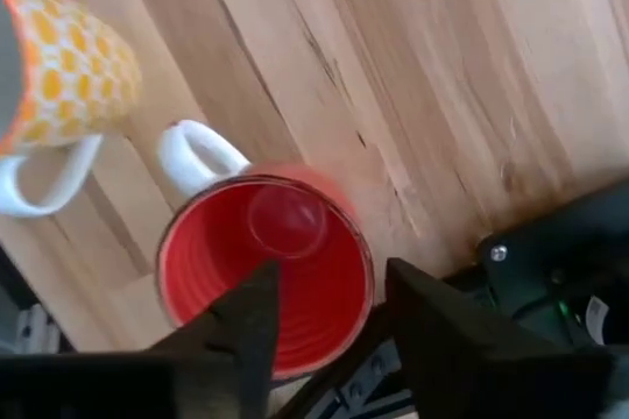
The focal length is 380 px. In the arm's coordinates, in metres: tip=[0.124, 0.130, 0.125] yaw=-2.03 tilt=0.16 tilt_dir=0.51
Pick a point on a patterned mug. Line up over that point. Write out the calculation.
Patterned mug: at (30, 70)
Spot straight below the gripper: (347, 183)
Offset right in the picture ≈ -0.112 m
Offset up in the picture ≈ 0.060 m
Picture right, in the arm's axes = (cos(yaw), sin(yaw)) = (cos(-2.03), sin(-2.03)) = (-0.443, -0.896)
Picture up, in the arm's axes = (-sin(yaw), cos(yaw)) = (0.896, -0.443)
Move = offset right * picture right + offset up * picture up = -0.112 * (-0.443, -0.896) + 0.060 * (0.896, -0.443) = (0.103, 0.074) m
Goal = tip + move = (0.124, 0.130) + (0.103, 0.074) = (0.227, 0.204) m
Length of the move = sqrt(0.103^2 + 0.074^2) = 0.127 m
Already lined up (within 0.02 m)? 0.127 >= 0.02, so no
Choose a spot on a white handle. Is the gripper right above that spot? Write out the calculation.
White handle: at (85, 150)
Spot straight below the gripper: (347, 183)
Offset right in the picture ≈ -0.156 m
Offset up in the picture ≈ 0.021 m
Picture right, in the arm's axes = (cos(yaw), sin(yaw)) = (cos(-2.03), sin(-2.03)) = (-0.443, -0.896)
Picture up, in the arm's axes = (-sin(yaw), cos(yaw)) = (0.896, -0.443)
Move = offset right * picture right + offset up * picture up = -0.156 * (-0.443, -0.896) + 0.021 * (0.896, -0.443) = (0.088, 0.130) m
Goal = tip + move = (0.124, 0.130) + (0.088, 0.130) = (0.212, 0.260) m
Length of the move = sqrt(0.088^2 + 0.130^2) = 0.157 m
Lined up (within 0.02 m)? 0.157 >= 0.02, so no
